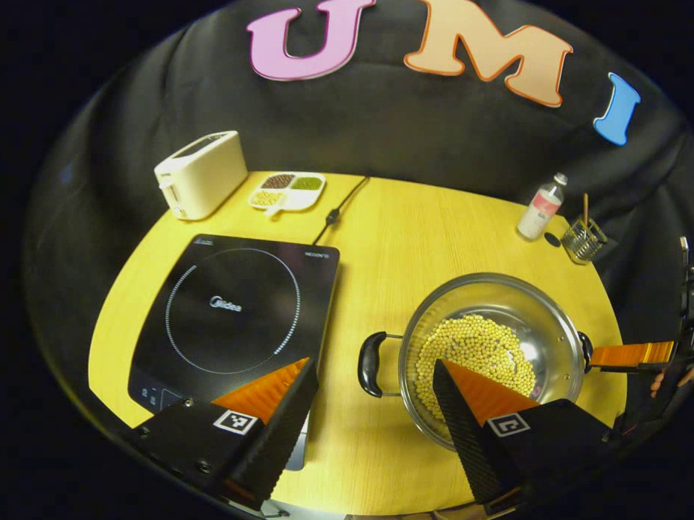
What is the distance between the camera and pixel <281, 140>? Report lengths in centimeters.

50.5 centimeters

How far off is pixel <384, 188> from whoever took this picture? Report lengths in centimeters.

54.3 centimeters

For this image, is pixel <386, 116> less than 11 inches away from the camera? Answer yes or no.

no

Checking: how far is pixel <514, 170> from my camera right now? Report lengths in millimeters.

450 millimeters

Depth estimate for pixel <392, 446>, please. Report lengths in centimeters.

19.1 centimeters

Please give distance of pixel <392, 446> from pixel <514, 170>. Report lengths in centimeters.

68.3 centimeters

